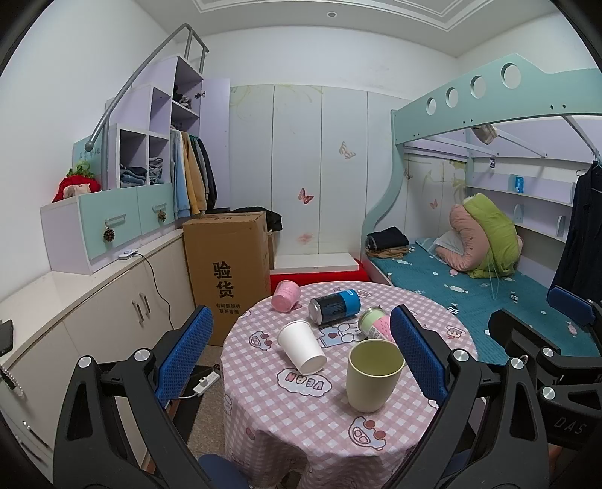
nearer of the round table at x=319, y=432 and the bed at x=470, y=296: the round table
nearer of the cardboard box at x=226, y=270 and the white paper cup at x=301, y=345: the white paper cup
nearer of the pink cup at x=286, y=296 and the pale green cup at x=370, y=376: the pale green cup
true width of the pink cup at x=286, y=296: 2.5 inches
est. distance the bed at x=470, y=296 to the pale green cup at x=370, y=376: 48.1 inches
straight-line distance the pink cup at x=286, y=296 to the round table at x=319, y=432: 14.0 inches
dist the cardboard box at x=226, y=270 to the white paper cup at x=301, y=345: 37.5 inches
